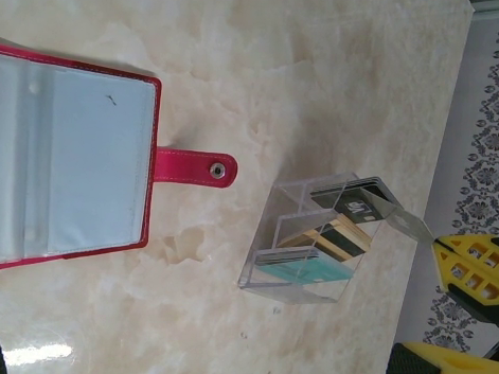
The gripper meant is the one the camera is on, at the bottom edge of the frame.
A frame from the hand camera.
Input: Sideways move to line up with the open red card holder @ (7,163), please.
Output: 3 in left
